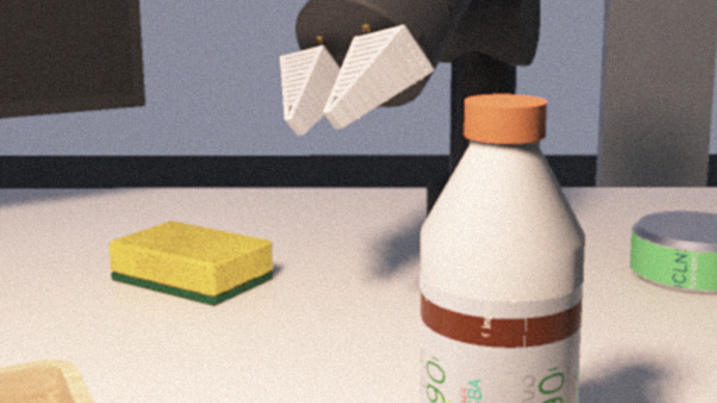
- how far away is the bottle seen at (x=500, y=325) from the camera in this shot
(Unit: centimetres) No need to be exact. Leave out the unit.
= 34
- Let me know the depth of the point at (x=553, y=196). (Unit: centimetres) No need to be exact. Leave out the unit.
= 35
- Is it the point at (x=105, y=30) or the point at (x=702, y=265) that's closer to the camera?
= point at (x=702, y=265)
